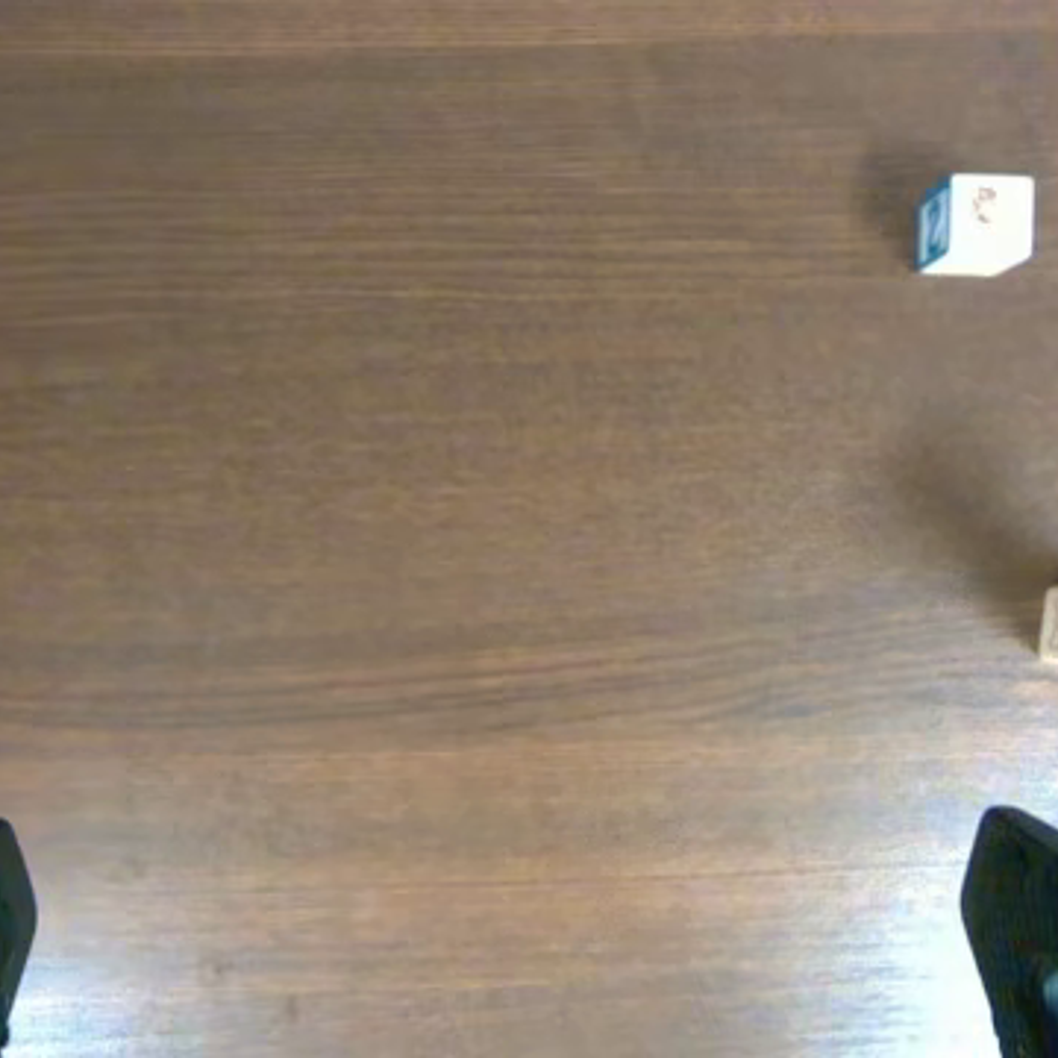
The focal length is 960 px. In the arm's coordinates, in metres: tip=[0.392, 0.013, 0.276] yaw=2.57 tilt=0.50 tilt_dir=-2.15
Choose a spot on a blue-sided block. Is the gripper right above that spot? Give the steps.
Blue-sided block: at (936, 207)
Spot straight below the gripper: (500, 650)
Error right in the picture ≈ 0.168 m
Error up in the picture ≈ 0.173 m
Picture right, in the arm's axes = (cos(yaw), sin(yaw)) = (cos(2.57), sin(2.57)) = (-0.841, 0.541)
Picture up, in the arm's axes = (-sin(yaw), cos(yaw)) = (-0.541, -0.841)
Move = error right · picture right + error up · picture up = 0.168 · (-0.841, 0.541) + 0.173 · (-0.541, -0.841) = (-0.235, -0.055) m
Goal = tip + move = (0.392, 0.013) + (-0.235, -0.055) = (0.157, -0.042) m
Length of the move = √((-0.235)² + (-0.055)²) = 0.241 m
Lined up (within 0.02 m)? 0.241 ≥ 0.02, so no
